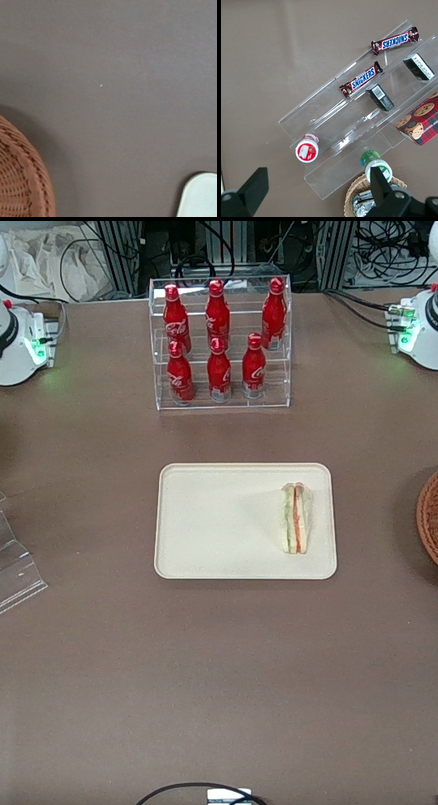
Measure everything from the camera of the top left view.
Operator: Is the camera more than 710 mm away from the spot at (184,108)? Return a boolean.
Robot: false
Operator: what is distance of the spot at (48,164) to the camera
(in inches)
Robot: Looks like 19.8 in.
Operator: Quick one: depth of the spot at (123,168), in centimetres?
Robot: I'd say 51.0 cm.
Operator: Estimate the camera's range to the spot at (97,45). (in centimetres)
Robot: It's 48.4 cm away.
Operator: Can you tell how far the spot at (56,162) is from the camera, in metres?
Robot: Approximately 0.502 m.
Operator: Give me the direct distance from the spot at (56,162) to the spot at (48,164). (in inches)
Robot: About 0.4 in, straight-line.
